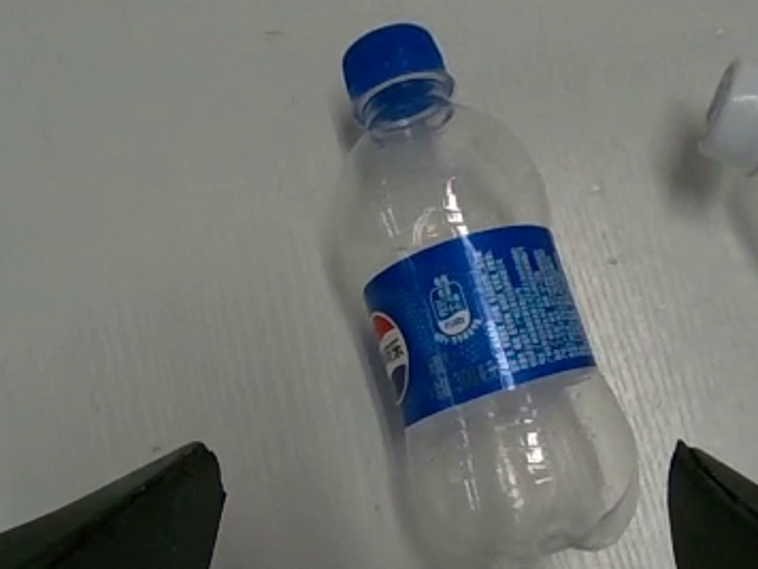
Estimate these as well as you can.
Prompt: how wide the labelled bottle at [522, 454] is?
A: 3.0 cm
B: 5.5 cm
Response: B

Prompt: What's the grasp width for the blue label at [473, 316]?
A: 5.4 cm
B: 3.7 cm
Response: A

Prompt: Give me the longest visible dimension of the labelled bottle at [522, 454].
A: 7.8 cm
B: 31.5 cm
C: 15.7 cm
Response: C

